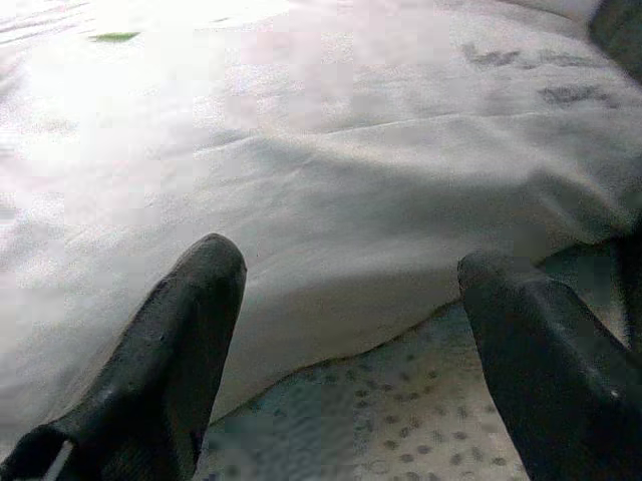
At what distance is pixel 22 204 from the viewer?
0.617 feet

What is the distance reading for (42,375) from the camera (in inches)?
6.38

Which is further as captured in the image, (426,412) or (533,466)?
(426,412)

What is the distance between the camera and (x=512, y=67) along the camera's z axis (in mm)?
288

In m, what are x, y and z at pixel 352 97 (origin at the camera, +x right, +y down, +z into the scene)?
(0.018, -0.081, 0.239)

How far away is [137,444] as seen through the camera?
57 millimetres

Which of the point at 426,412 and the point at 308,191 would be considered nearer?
the point at 308,191

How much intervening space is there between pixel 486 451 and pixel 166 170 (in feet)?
0.861

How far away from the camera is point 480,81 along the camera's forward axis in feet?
0.889

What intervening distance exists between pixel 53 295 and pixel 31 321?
13 mm

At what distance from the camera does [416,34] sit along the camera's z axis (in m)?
0.295

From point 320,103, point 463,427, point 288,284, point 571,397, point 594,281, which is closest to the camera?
point 571,397

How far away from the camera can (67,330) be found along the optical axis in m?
0.163

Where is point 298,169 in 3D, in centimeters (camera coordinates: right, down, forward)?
(-1.2, -3.4, 20.7)

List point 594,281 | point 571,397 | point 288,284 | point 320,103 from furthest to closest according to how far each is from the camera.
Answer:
point 594,281
point 320,103
point 288,284
point 571,397

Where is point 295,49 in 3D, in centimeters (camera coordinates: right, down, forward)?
(-1.7, -11.8, 25.8)

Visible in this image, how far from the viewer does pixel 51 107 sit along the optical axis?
0.227 m

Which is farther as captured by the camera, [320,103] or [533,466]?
[320,103]

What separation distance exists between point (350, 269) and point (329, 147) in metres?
0.065

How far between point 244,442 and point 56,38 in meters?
0.307

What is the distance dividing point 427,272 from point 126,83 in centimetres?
20.2

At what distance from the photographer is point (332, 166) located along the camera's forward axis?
212mm
